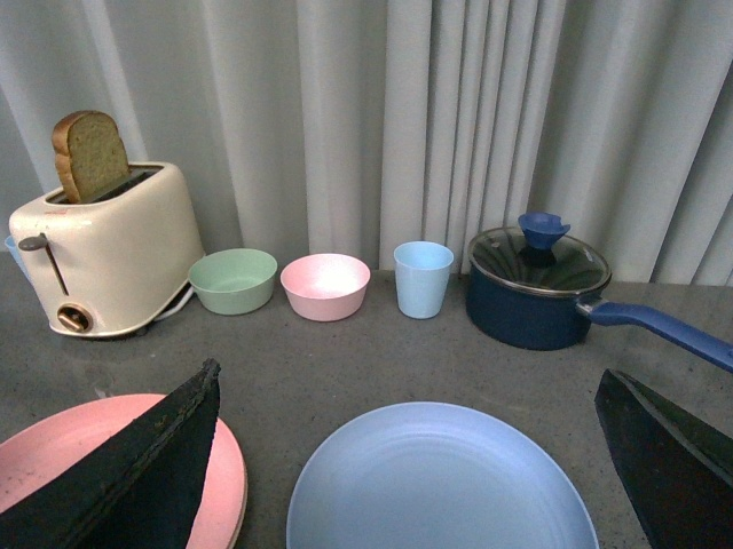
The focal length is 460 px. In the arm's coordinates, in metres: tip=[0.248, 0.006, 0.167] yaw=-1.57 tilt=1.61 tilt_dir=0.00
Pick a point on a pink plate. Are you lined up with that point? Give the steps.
Pink plate: at (52, 445)
Going straight down, the gripper lands: below the picture
Gap right in the picture ≈ -0.288 m
Gap up in the picture ≈ 0.201 m
Picture right, in the arm's axes = (cos(yaw), sin(yaw)) = (cos(-1.57), sin(-1.57)) = (0.001, -1.000)
Picture up, in the arm's axes = (-sin(yaw), cos(yaw)) = (1.000, 0.001)
Move = gap right × picture right + gap up × picture up = -0.288 × (0.001, -1.000) + 0.201 × (1.000, 0.001) = (0.201, 0.288) m
Goal = tip + move = (0.248, 0.006) + (0.201, 0.288) = (0.449, 0.294) m
Length of the move = √(0.201² + 0.288²) = 0.351 m
Lined up (within 0.02 m)? 0.351 ≥ 0.02, so no
